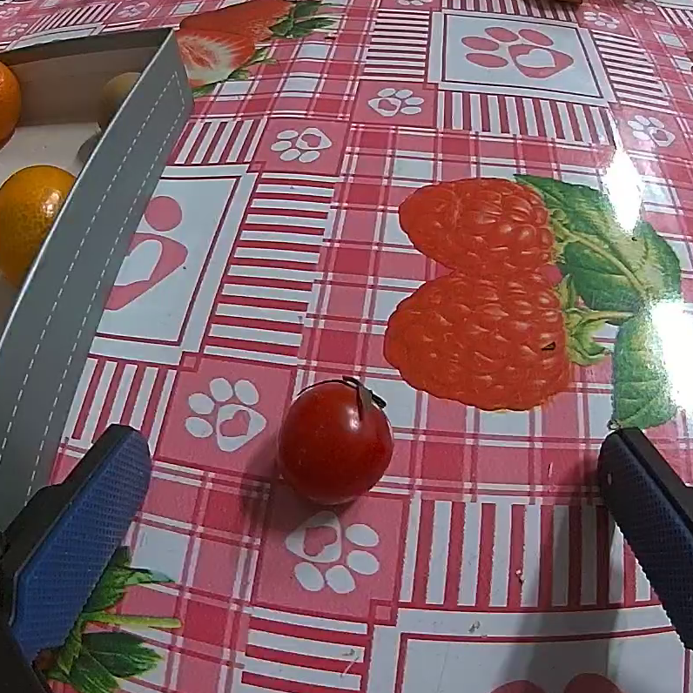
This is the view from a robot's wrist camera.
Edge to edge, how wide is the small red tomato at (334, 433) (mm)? The small red tomato at (334, 433): about 22 millimetres.
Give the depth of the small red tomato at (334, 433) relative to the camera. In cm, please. Looks like 9.8 centimetres.
